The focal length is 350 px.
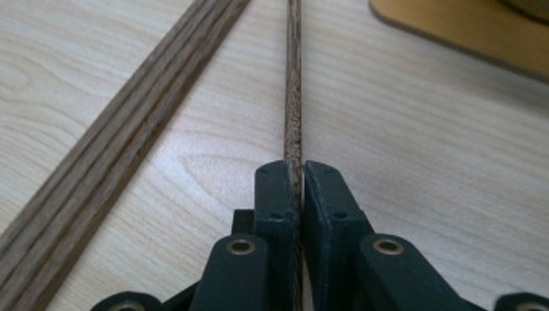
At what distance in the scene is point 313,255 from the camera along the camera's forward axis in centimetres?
8.3

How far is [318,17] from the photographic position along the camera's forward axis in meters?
0.16

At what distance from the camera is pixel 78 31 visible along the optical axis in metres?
0.16

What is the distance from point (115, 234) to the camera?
12.0cm

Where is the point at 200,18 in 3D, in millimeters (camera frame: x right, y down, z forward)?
(-33, -60, 154)

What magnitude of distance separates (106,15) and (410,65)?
0.453 ft

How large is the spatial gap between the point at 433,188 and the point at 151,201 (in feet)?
0.32

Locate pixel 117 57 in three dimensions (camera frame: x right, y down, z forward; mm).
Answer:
(-69, -43, 153)

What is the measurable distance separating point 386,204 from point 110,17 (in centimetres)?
14.7

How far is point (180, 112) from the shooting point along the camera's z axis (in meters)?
0.14

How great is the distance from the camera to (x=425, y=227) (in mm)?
116

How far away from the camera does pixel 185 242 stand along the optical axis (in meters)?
0.12

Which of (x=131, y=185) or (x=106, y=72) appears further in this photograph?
(x=106, y=72)

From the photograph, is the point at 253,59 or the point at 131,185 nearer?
the point at 131,185

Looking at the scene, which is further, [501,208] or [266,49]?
[266,49]

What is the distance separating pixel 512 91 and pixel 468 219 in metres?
0.06

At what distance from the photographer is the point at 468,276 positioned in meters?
0.11

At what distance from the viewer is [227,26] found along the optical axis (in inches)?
6.05

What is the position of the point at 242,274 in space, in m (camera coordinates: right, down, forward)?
(-0.006, 0.021, 0.061)

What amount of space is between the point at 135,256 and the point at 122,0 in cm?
12.2

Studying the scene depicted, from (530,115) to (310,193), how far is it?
9.8 cm
